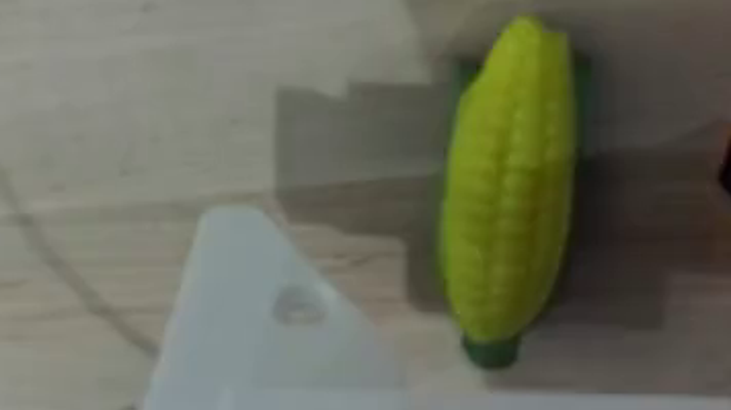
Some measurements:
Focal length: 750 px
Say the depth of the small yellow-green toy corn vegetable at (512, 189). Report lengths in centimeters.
about 18 cm

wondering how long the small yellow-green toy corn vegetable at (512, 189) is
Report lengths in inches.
about 4 in

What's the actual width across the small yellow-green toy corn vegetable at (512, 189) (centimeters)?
about 3 cm

